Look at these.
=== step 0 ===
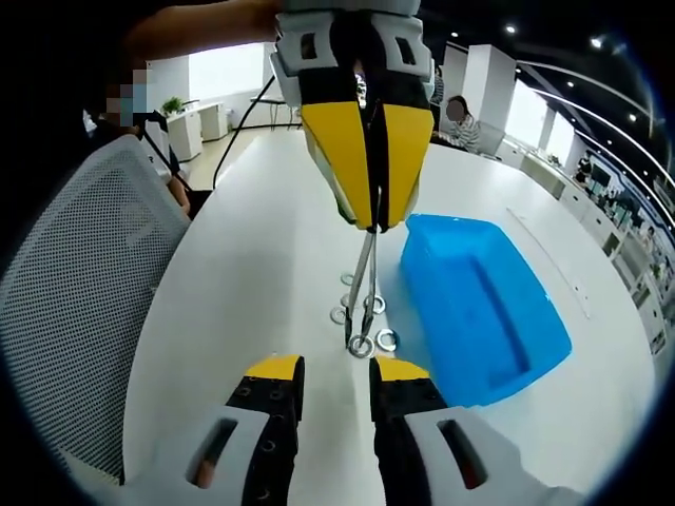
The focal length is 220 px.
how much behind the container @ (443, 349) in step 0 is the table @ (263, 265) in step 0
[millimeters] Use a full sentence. The range offset of the table @ (263, 265) in step 0 beyond the container @ (443, 349) in step 0 is 75 mm.
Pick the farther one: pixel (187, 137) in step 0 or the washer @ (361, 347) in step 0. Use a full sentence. Between pixel (187, 137) in step 0 and the washer @ (361, 347) in step 0, the more distant from the lens is pixel (187, 137) in step 0.
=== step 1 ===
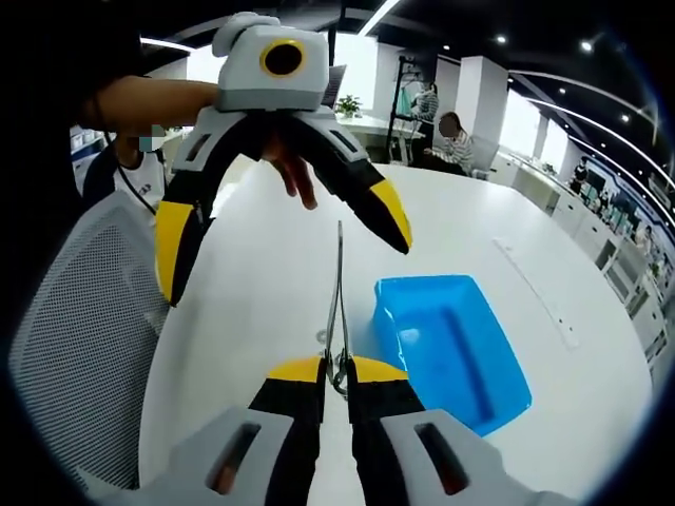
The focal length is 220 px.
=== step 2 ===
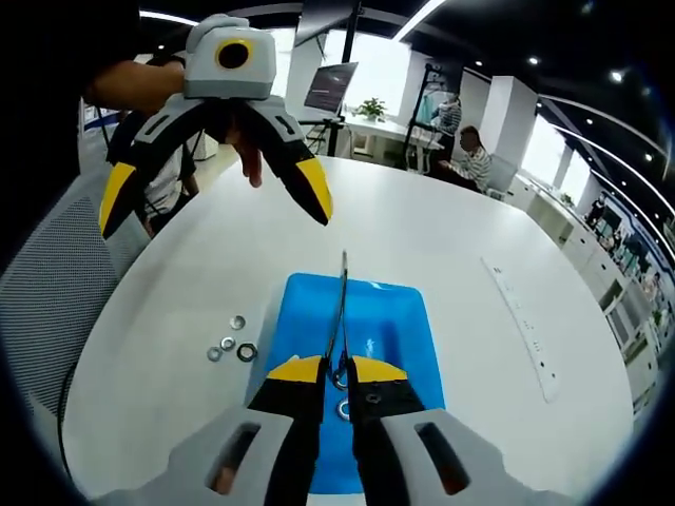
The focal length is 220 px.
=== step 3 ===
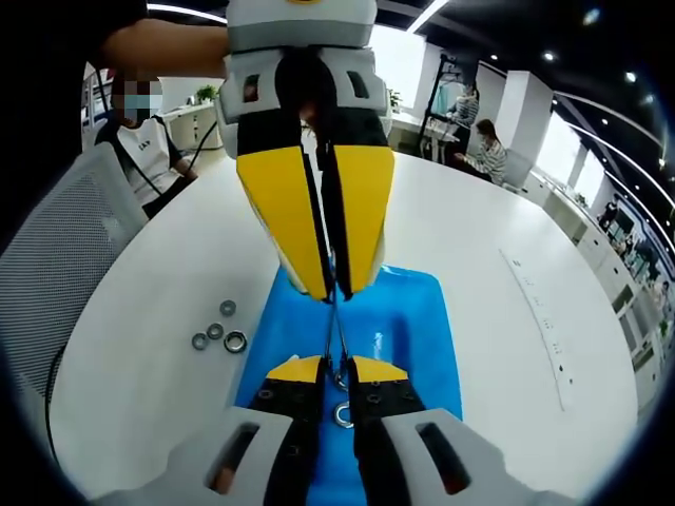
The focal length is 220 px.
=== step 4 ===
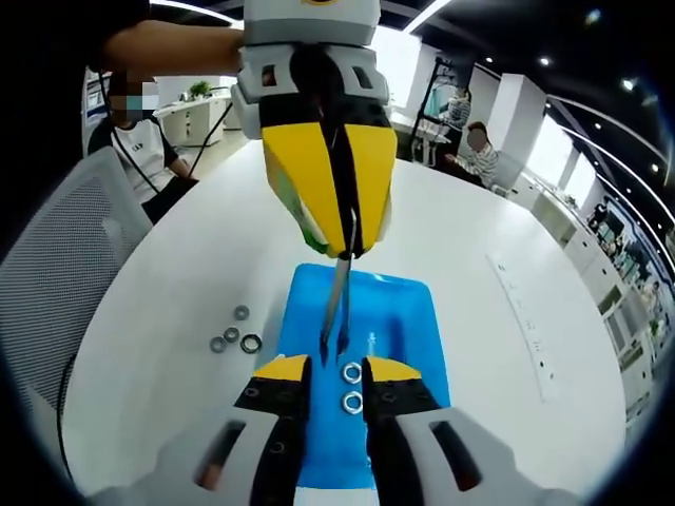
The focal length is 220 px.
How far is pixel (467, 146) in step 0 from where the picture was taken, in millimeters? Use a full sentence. In camera coordinates, pixel (467, 146) in step 0 has a depth of 1736 mm.
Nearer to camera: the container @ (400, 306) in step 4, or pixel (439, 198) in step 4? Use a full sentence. Of pixel (439, 198) in step 4 and the container @ (400, 306) in step 4, the one nearer the lens is the container @ (400, 306) in step 4.
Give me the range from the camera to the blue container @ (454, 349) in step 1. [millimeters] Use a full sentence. The camera sees the blue container @ (454, 349) in step 1 at a depth of 209 mm.
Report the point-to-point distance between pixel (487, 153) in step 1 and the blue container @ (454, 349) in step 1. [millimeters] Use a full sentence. Measured point to point, pixel (487, 153) in step 1 and the blue container @ (454, 349) in step 1 are 2583 mm apart.
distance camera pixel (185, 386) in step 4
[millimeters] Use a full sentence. Pixel (185, 386) in step 4 has a depth from the camera of 131 mm.
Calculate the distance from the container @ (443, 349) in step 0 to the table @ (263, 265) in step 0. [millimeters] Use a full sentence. A string stretched from the container @ (443, 349) in step 0 to the table @ (263, 265) in step 0 would measure 173 mm.
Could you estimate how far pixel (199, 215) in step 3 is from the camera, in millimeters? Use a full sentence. The camera depth at pixel (199, 215) in step 3 is 269 mm.
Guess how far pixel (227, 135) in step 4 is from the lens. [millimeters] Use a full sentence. From where the picture was taken, pixel (227, 135) in step 4 is about 3064 mm away.
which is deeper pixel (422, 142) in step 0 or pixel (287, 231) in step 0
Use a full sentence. Comparing pixel (287, 231) in step 0 and pixel (422, 142) in step 0, the more distant object is pixel (287, 231) in step 0.
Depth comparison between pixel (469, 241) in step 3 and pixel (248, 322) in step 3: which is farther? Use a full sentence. Of the pair pixel (469, 241) in step 3 and pixel (248, 322) in step 3, the one farther out is pixel (469, 241) in step 3.
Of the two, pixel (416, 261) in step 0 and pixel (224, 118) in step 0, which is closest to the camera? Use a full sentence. Depth-wise, of pixel (416, 261) in step 0 and pixel (224, 118) in step 0, the nearer is pixel (416, 261) in step 0.
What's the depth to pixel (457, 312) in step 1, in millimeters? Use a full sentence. The depth of pixel (457, 312) in step 1 is 240 mm.
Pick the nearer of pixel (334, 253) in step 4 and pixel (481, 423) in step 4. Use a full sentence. Between pixel (334, 253) in step 4 and pixel (481, 423) in step 4, the one closer to the camera is pixel (334, 253) in step 4.
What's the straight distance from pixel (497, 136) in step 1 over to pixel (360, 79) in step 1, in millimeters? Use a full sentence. The 3D distance between pixel (497, 136) in step 1 and pixel (360, 79) in step 1 comes to 2794 mm.
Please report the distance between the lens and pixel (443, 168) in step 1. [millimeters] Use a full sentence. The depth of pixel (443, 168) in step 1 is 1900 mm.
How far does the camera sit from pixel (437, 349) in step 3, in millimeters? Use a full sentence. The camera is separated from pixel (437, 349) in step 3 by 135 mm.
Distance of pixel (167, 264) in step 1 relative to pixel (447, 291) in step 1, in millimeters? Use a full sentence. In the real scene, pixel (447, 291) in step 1 and pixel (167, 264) in step 1 are separated by 261 mm, point to point.
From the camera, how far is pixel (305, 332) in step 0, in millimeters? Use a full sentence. The distance between the lens and pixel (305, 332) in step 0 is 161 mm.
